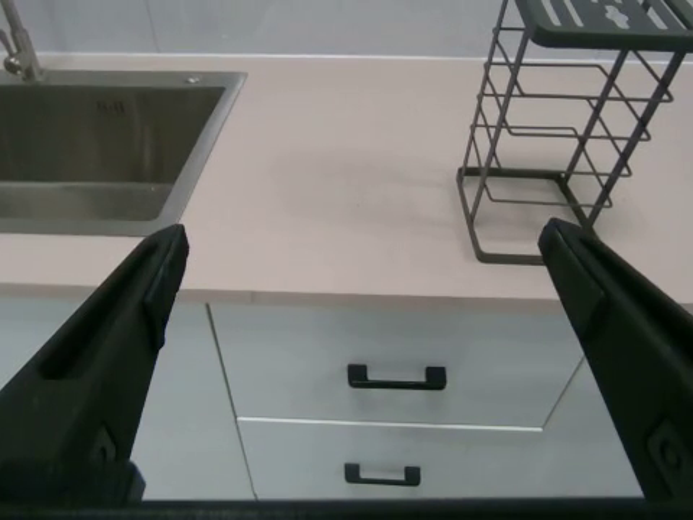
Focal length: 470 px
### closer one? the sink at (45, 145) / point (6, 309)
point (6, 309)

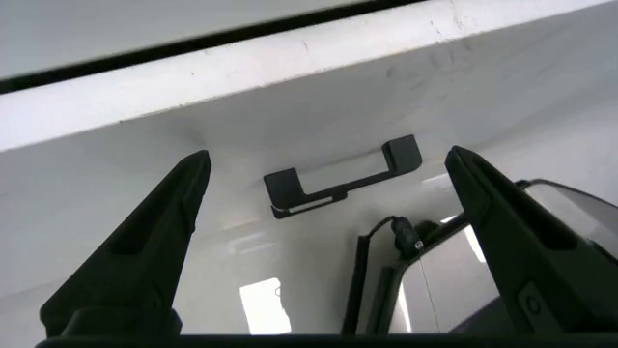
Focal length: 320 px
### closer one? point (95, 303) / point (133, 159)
point (95, 303)

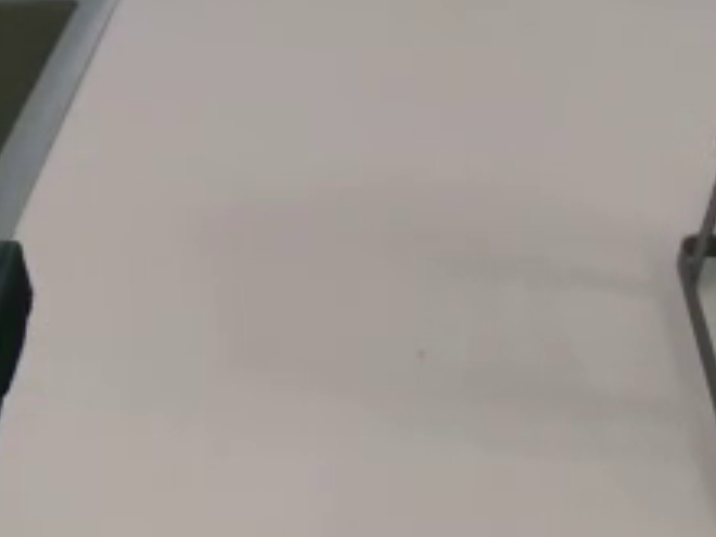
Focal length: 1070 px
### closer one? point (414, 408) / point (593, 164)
point (414, 408)

